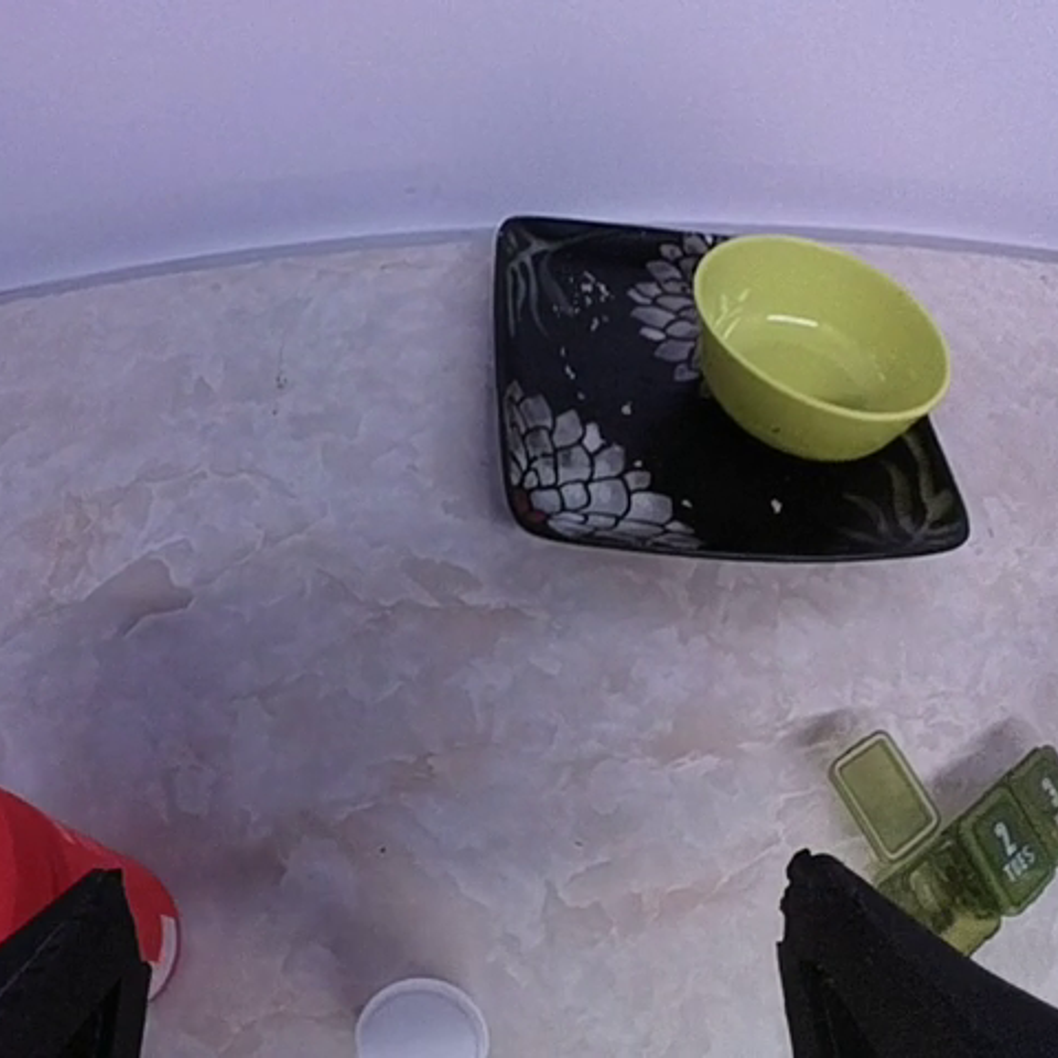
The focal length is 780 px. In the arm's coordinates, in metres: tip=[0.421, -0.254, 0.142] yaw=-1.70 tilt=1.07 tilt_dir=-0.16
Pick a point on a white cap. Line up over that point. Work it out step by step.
White cap: at (419, 1015)
Going straight down, the gripper lands at: (437, 965)
Error right in the image ≈ -0.005 m
Error up in the image ≈ -0.015 m
Image right, in the arm's axes = (cos(yaw), sin(yaw)) = (cos(-1.70), sin(-1.70)) = (-0.129, -0.992)
Image up, in the arm's axes = (-sin(yaw), cos(yaw)) = (0.992, -0.129)
Move = error right · image right + error up · image up = -0.005 · (-0.129, -0.992) + (-0.015) · (0.992, -0.129) = (-0.014, 0.007) m
New position = tip + move = (0.421, -0.254) + (-0.014, 0.007) = (0.407, -0.247) m
Distance to move = √((-0.014)² + 0.007²) = 0.016 m
Lined up before moving (within 0.02 m)? 0.016 < 0.02, so yes
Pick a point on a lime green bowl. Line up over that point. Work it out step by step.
Lime green bowl: at (823, 353)
Going straight down, the gripper lands at: (437, 965)
Error right in the image ≈ 0.176 m
Error up in the image ≈ 0.236 m
Image right, in the arm's axes = (cos(yaw), sin(yaw)) = (cos(-1.70), sin(-1.70)) = (-0.129, -0.992)
Image up, in the arm's axes = (-sin(yaw), cos(yaw)) = (0.992, -0.129)
Move = error right · image right + error up · image up = 0.176 · (-0.129, -0.992) + 0.236 · (0.992, -0.129) = (0.211, -0.205) m
New position = tip + move = (0.421, -0.254) + (0.211, -0.205) = (0.632, -0.459) m
Distance to move = √(0.211² + (-0.205)²) = 0.294 m
Lined up before moving (within 0.02 m)? 0.294 ≥ 0.02, so no
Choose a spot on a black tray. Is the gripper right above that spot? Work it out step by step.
Black tray: at (620, 452)
Going straight down, the gripper lands at: (437, 965)
Error right in the image ≈ 0.073 m
Error up in the image ≈ 0.184 m
Image right, in the arm's axes = (cos(yaw), sin(yaw)) = (cos(-1.70), sin(-1.70)) = (-0.129, -0.992)
Image up, in the arm's axes = (-sin(yaw), cos(yaw)) = (0.992, -0.129)
Move = error right · image right + error up · image up = 0.073 · (-0.129, -0.992) + 0.184 · (0.992, -0.129) = (0.173, -0.096) m
New position = tip + move = (0.421, -0.254) + (0.173, -0.096) = (0.594, -0.350) m
Distance to move = √(0.173² + (-0.096)²) = 0.198 m
Lined up (within 0.02 m)? 0.198 ≥ 0.02, so no
